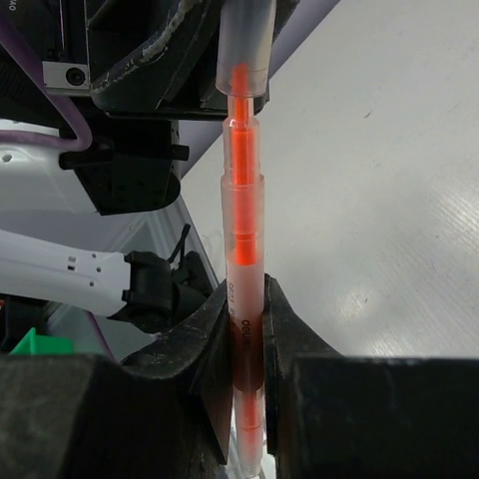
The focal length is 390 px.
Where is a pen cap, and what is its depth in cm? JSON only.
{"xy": [246, 30], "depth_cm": 7.2}
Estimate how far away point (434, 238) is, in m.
0.403
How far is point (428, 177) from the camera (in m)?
0.429
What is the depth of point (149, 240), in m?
0.732
